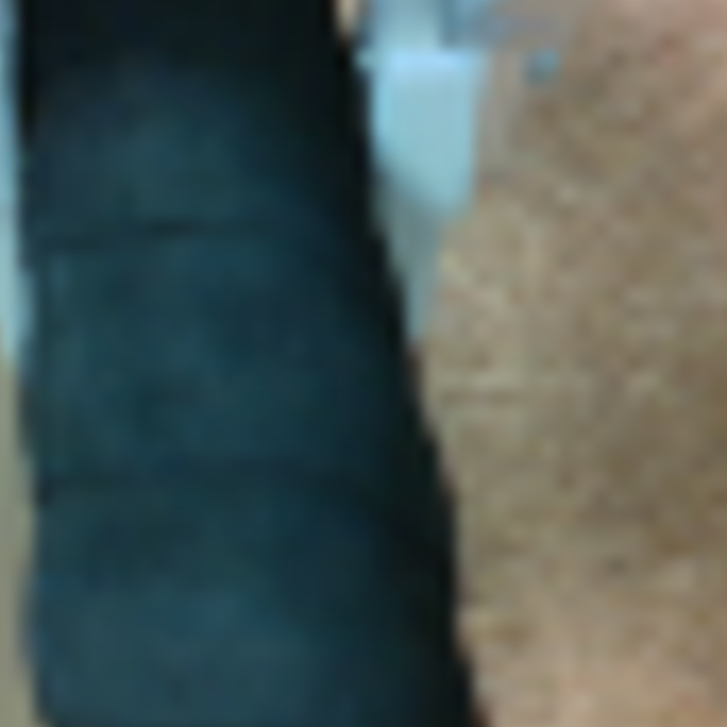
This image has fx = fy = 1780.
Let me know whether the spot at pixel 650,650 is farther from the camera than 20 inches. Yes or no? No
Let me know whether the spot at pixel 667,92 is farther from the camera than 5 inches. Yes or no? Yes
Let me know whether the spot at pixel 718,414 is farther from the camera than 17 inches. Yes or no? No
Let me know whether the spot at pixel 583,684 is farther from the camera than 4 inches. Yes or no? Yes
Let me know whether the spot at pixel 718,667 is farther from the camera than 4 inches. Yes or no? Yes
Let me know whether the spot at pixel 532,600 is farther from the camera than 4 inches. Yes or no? Yes
